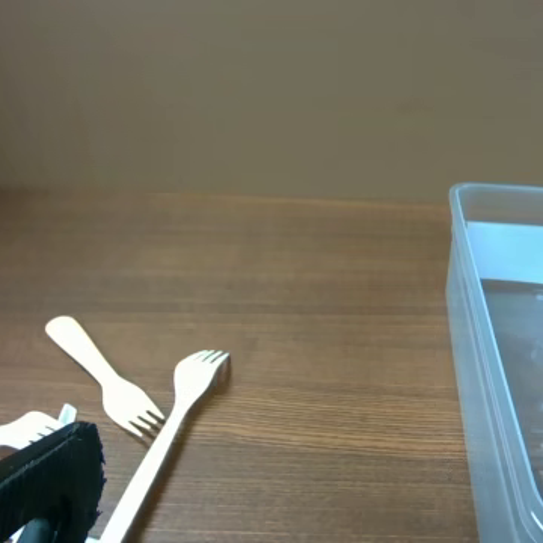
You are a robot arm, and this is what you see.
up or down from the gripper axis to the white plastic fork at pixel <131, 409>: down
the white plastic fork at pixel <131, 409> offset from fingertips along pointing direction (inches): 6.7
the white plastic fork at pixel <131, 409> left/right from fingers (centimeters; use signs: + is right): -13.2
